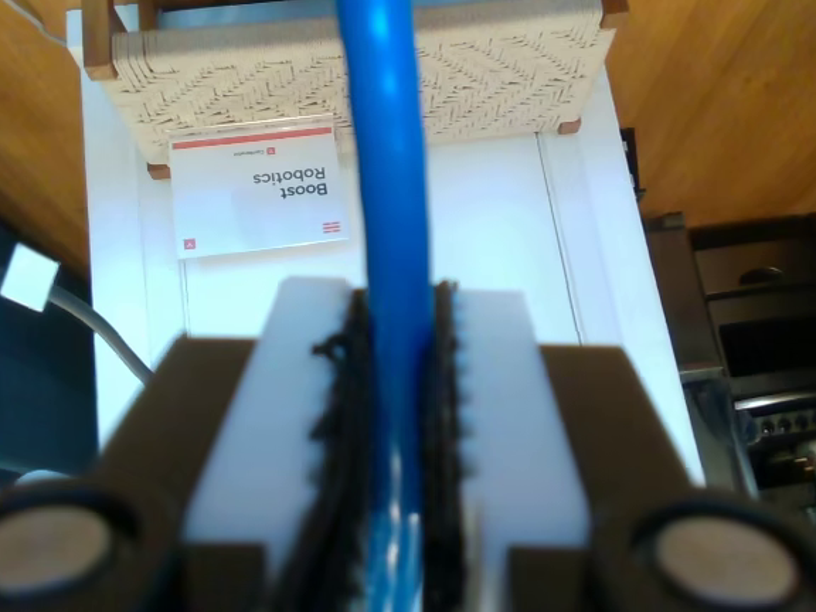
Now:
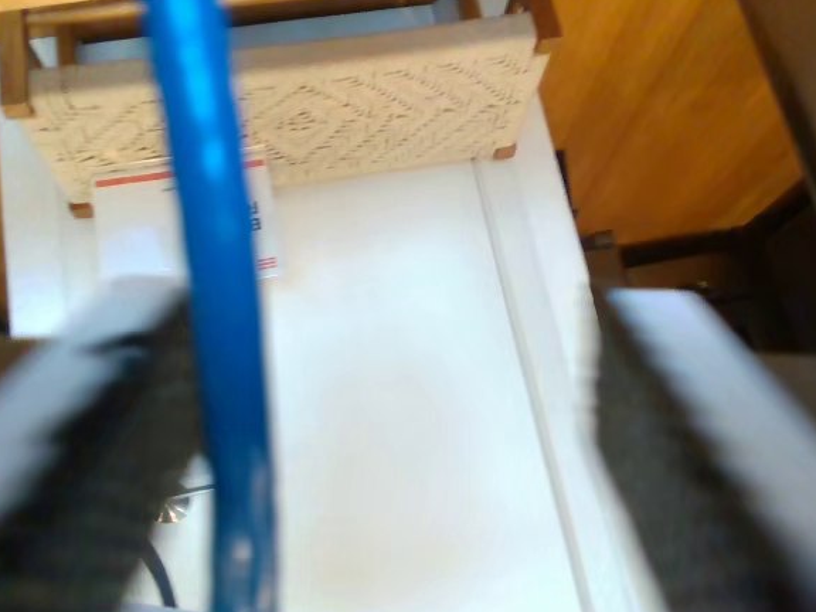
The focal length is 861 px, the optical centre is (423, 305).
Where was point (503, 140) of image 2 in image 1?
[568, 115]
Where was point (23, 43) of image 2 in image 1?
[108, 8]
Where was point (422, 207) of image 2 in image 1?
[484, 179]
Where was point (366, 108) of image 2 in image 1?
[432, 79]
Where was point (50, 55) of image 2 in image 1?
[132, 21]
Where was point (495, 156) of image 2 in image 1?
[559, 130]
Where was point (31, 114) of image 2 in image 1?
[114, 76]
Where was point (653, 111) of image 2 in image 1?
[727, 91]
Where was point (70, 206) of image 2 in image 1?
[148, 166]
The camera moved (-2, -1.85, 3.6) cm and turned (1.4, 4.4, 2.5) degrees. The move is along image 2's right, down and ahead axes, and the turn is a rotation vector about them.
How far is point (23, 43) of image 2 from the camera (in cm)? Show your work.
In image 1: (108, 8)
Lens distortion: small
With the camera's turn undone = (108, 8) rotated by (-1.4, -4.4, -2.5) degrees = (21, 38)
Shift in y = 38 - 43 = -5 px, too small to triangulate
Depth ~ 129.5 cm
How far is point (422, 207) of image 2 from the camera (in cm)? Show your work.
In image 1: (484, 179)
Lens distortion: small
With the camera's turn undone = (484, 179) rotated by (-1.4, -4.4, -2.5) degrees = (413, 200)
Shift in x = 413 - 422 = -9 px, too small to triangulate
Depth ~ 166.1 cm
